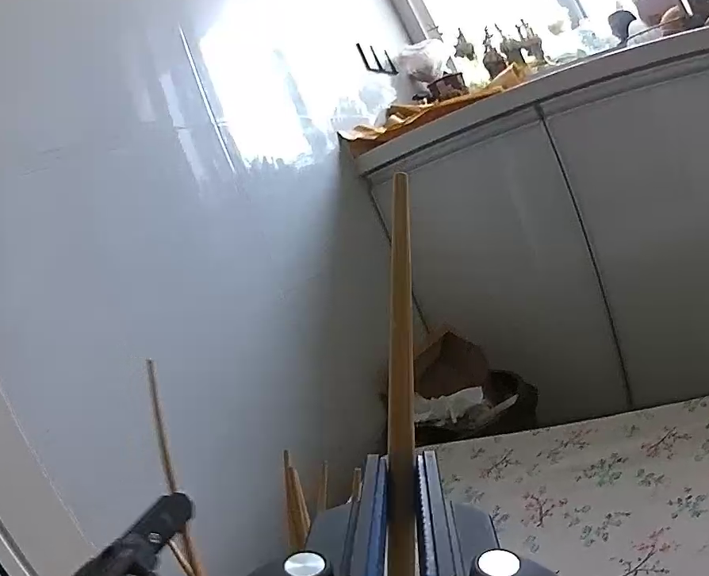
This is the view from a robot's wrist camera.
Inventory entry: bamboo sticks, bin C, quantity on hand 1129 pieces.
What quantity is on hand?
1129 pieces
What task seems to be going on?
Picking up or sorting wooden sticks, possibly chopsticks.
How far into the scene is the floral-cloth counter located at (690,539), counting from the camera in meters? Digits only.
0.290
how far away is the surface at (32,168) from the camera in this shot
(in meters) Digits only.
0.474
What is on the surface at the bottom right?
It is a pale cloth or covering with a floral pattern.
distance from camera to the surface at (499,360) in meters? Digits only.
1.004
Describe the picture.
A gripper holds a thin wooden stick upright near a glossy pale wall, with a floral-patterned surface, grey panels and a cluttered windowsill beyond.
